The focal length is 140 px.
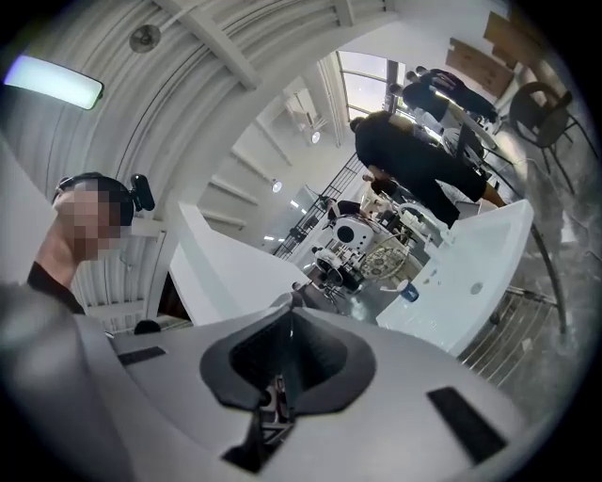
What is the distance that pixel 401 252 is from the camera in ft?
3.162

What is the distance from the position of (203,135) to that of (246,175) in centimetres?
529.9

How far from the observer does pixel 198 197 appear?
1330 millimetres

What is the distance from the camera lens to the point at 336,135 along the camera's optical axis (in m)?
5.916

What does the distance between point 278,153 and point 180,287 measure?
6738mm

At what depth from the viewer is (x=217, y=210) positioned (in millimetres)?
5976

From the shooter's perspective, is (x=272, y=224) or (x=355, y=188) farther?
(x=272, y=224)

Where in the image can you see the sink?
(481,254)

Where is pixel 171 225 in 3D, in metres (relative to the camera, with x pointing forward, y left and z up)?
(1.251, 1.357, 0.153)

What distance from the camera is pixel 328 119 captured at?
5.115m

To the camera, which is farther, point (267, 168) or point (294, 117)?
point (267, 168)

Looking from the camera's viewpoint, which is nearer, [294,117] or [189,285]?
[189,285]

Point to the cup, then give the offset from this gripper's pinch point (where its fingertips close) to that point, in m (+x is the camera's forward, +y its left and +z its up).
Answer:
(408, 293), offset (0.410, -0.509, -0.187)

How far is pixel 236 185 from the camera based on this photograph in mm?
5877

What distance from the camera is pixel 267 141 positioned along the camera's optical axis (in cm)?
531.9

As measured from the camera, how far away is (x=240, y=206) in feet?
22.369

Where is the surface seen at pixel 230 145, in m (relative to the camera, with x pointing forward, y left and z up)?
(1.228, 0.671, 0.966)

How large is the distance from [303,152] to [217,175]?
463.2 cm

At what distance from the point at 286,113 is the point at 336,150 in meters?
3.187
